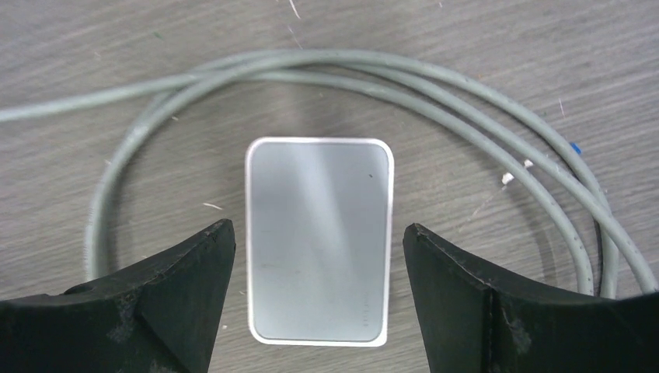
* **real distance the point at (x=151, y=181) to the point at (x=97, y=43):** 3.0in
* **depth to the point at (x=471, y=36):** 6.7in
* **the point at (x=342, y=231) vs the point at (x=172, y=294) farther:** the point at (x=342, y=231)
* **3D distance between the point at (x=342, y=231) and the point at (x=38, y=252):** 6.8in
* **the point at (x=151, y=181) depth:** 7.2in
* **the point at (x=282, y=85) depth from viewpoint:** 6.9in
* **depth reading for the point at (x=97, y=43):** 6.8in
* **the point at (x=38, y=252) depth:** 7.4in
